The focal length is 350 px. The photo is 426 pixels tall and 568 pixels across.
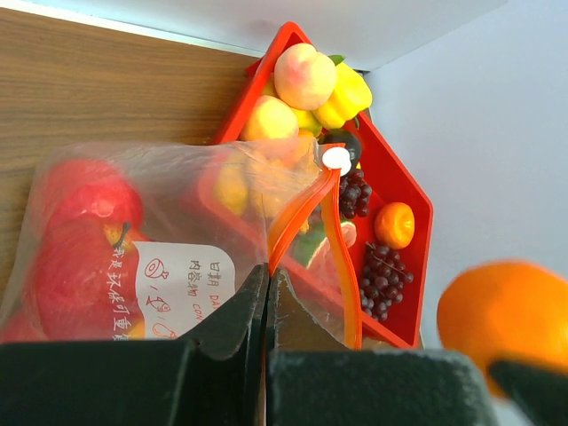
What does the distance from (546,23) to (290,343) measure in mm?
717

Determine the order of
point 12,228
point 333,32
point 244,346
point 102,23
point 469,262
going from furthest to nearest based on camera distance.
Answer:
point 469,262 > point 333,32 > point 102,23 > point 12,228 > point 244,346

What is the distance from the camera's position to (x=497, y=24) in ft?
1.951

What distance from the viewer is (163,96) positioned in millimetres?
385

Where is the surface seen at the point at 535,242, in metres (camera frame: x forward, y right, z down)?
(0.615, 0.442, 0.048)

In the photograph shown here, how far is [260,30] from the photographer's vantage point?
47.9cm

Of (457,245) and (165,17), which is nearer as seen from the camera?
(165,17)

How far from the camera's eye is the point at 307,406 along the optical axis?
0.031m

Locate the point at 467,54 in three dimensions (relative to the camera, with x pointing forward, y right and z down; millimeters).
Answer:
(634, 329, -299)

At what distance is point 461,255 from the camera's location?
0.705 m

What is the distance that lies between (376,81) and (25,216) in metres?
0.698

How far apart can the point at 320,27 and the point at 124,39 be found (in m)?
0.285

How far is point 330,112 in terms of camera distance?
45.0 cm

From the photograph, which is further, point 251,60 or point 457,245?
point 457,245

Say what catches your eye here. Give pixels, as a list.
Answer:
- orange-red zipper (303, 210)

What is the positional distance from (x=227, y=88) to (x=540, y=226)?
57.8cm

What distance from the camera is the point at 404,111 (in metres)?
0.731

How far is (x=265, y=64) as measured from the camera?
396 mm
